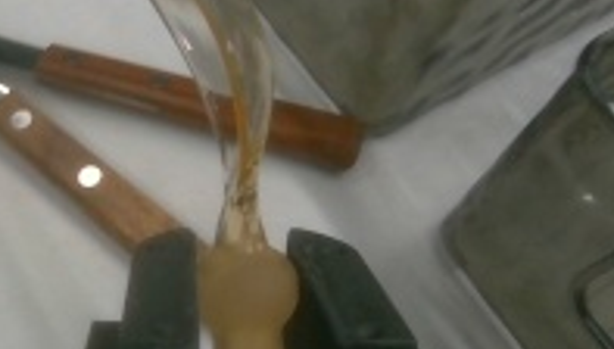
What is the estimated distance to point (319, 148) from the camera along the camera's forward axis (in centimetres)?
20.2

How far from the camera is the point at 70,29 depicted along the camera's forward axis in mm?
217

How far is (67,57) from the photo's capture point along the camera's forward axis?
198 millimetres

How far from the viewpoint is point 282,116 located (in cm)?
20.2

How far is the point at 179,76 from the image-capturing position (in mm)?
203

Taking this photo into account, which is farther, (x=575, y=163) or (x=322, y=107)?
(x=322, y=107)

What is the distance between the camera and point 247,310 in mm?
78

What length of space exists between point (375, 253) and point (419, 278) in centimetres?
1.4

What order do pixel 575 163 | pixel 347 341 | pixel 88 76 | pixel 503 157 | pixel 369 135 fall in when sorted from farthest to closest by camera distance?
pixel 369 135 > pixel 88 76 > pixel 503 157 > pixel 575 163 > pixel 347 341

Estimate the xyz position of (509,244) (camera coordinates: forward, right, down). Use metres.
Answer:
(0.177, 0.048, 0.018)

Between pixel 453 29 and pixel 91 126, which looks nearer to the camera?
pixel 453 29

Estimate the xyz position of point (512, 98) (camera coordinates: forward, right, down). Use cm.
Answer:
(23.5, 6.4, -2.4)

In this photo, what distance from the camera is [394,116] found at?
0.211 meters

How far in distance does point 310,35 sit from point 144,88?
2.05 inches

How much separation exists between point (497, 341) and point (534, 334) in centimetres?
1.2

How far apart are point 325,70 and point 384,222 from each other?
1.95 inches

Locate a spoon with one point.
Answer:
(201, 32)

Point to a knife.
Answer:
(191,101)

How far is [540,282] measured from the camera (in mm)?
173
